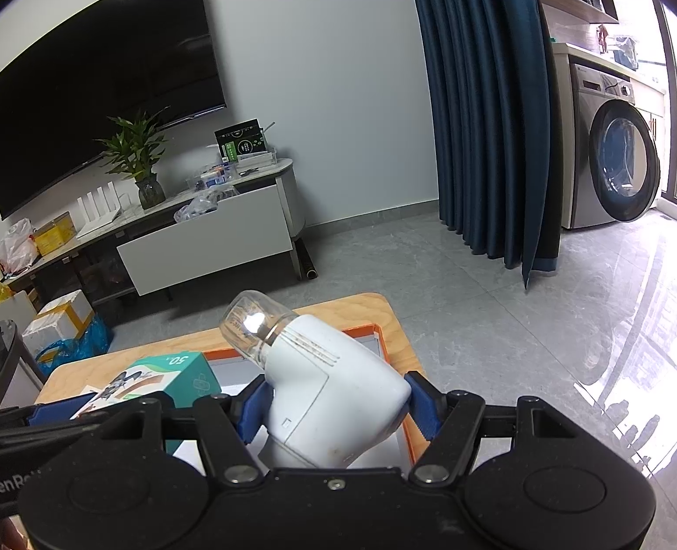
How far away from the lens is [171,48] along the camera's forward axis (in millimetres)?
979

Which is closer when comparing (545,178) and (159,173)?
(545,178)

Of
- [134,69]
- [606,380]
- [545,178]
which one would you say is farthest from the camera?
[134,69]

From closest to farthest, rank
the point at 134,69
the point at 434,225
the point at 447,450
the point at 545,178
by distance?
the point at 447,450, the point at 545,178, the point at 134,69, the point at 434,225

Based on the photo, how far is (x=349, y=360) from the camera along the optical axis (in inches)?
4.23

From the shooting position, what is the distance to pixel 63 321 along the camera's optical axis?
0.871 m

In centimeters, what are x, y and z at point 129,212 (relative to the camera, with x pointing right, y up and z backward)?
(-89.1, 28.7, -117.4)

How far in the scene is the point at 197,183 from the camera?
1.156 metres

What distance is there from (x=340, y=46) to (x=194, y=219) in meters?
0.964

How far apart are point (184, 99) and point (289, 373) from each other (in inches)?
55.29

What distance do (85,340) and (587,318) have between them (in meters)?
1.776

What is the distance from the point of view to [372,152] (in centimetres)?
145.6

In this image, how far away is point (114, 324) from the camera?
1251 millimetres

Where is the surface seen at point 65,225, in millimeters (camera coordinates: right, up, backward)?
(-1291, 268, -1135)

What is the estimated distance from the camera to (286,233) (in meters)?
1.077

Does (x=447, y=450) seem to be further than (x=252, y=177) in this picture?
No

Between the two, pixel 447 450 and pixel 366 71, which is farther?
pixel 366 71

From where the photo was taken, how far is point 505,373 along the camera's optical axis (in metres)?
0.719

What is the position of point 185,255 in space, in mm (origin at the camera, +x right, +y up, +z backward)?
(-516, 74, -1020)

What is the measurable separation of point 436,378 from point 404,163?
109.6cm

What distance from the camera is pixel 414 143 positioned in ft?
4.772

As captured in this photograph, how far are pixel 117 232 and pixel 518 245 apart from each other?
1488 mm

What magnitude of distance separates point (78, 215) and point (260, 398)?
1701mm
